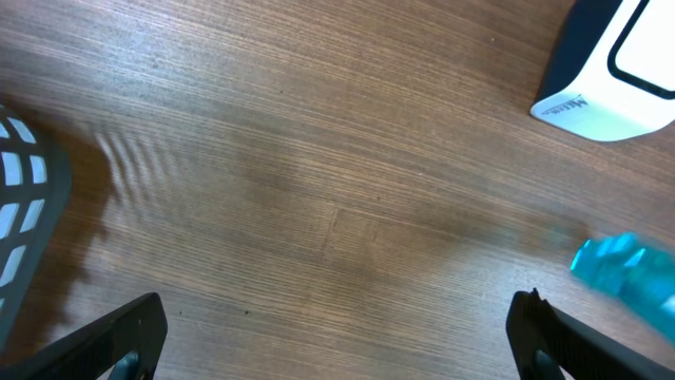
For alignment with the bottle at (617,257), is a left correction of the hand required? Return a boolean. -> false
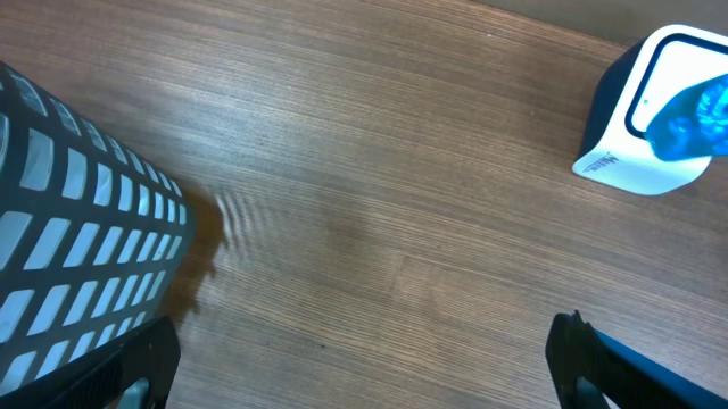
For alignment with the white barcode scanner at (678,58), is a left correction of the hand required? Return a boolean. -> false
